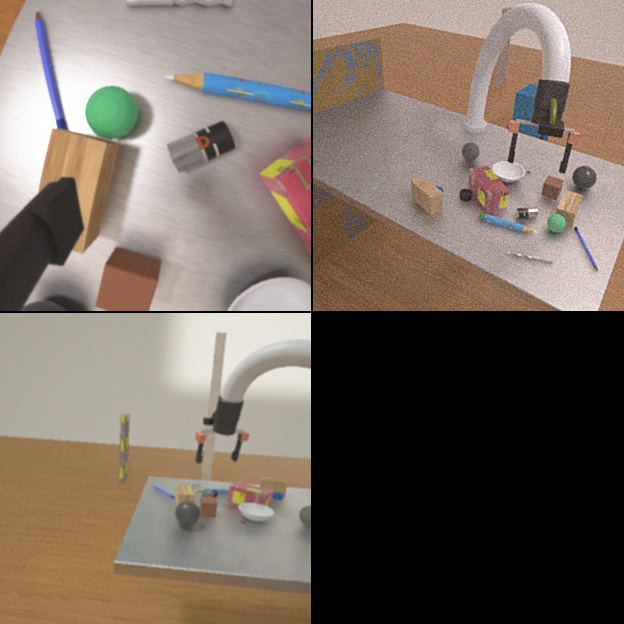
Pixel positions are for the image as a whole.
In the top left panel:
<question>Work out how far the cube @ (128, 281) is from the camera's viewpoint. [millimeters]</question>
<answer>203 mm</answer>
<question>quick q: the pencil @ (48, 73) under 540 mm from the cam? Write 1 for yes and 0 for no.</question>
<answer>1</answer>
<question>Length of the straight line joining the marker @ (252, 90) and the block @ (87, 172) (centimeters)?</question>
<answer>14.5 cm</answer>
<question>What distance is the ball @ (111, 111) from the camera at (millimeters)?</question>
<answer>202 mm</answer>
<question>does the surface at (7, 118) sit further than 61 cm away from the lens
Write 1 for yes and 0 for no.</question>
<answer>0</answer>
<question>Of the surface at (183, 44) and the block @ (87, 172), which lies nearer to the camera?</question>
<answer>The block @ (87, 172)</answer>
